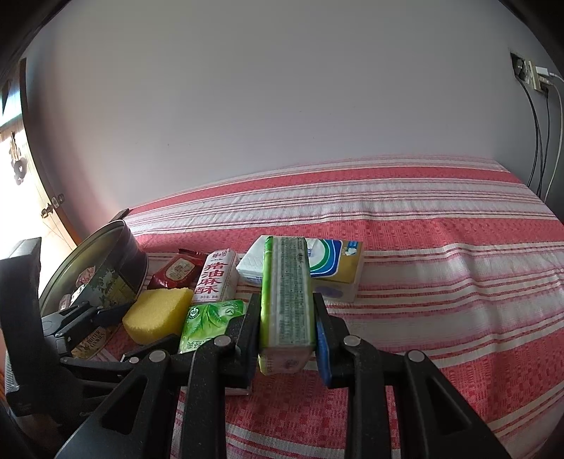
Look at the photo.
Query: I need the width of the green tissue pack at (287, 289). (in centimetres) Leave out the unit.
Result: 2.5
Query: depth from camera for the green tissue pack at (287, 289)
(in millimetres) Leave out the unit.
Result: 104
